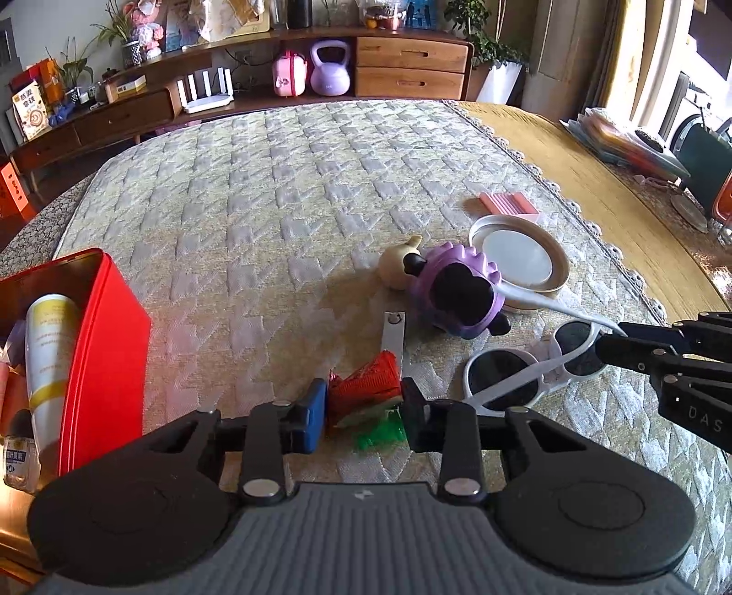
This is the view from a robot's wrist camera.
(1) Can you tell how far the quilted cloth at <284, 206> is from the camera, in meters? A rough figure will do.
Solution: 0.27 meters
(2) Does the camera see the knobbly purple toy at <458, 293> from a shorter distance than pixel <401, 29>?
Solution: yes
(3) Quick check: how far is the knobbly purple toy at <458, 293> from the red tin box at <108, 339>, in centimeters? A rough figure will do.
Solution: 18 centimeters
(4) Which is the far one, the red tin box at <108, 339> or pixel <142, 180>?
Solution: pixel <142, 180>
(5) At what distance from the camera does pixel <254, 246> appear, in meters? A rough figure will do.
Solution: 0.24 meters
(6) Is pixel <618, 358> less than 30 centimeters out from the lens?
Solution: yes
